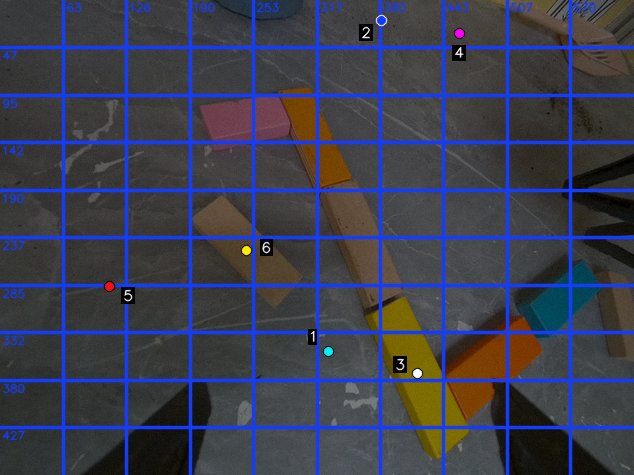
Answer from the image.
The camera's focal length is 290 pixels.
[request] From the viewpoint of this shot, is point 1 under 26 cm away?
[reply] yes
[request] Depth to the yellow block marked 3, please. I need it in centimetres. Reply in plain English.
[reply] About 18.6 cm from the camera.
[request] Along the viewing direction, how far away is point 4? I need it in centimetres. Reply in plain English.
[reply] 35.2 cm from the camera.
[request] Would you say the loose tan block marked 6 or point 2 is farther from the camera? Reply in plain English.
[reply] I'd go with point 2.
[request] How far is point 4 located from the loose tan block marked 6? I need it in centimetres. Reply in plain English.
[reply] Around 37.5 cm.
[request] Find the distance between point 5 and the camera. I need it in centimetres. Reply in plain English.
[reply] It's 18.2 cm away.
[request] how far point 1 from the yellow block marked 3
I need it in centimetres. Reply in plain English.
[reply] Straight line: 5.9 cm.
